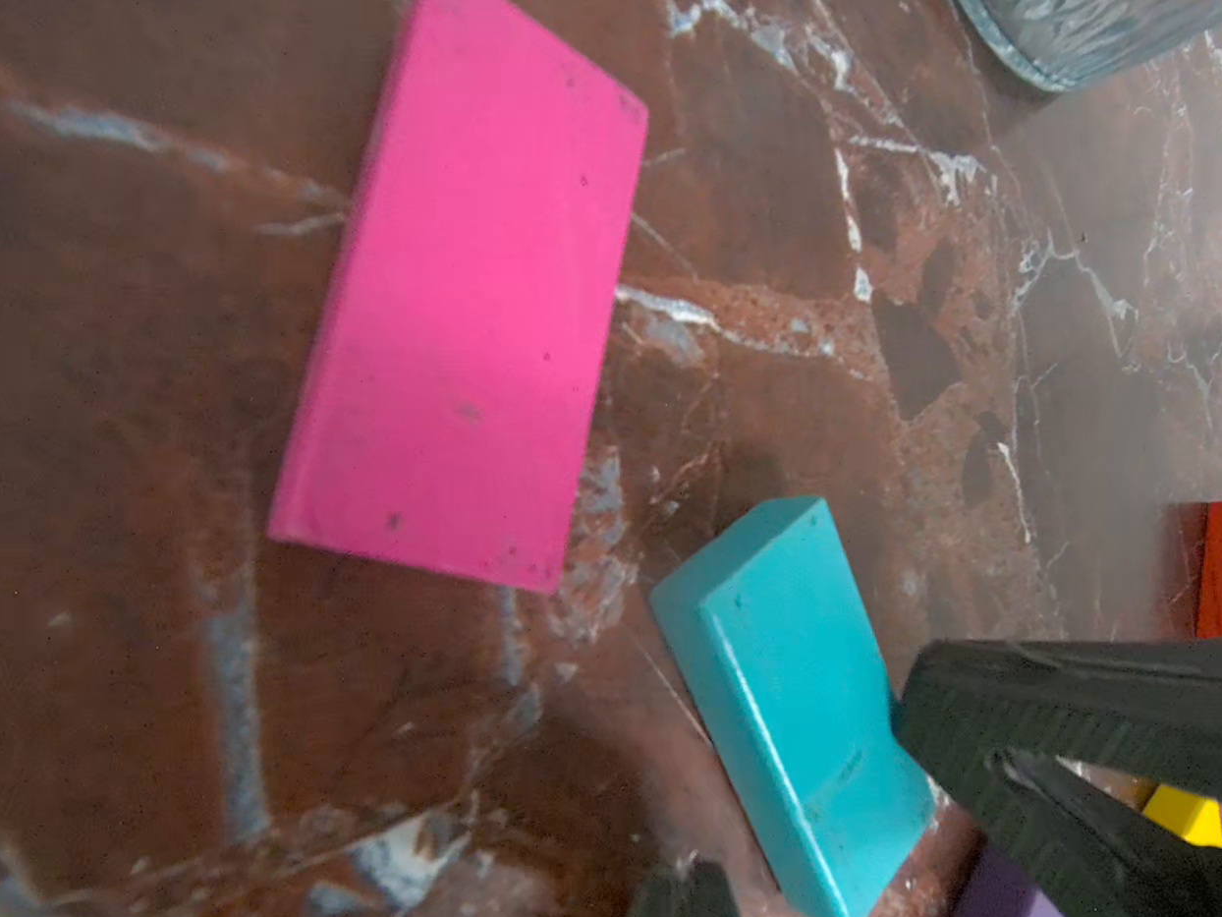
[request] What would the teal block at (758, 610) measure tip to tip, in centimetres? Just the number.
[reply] 6.2
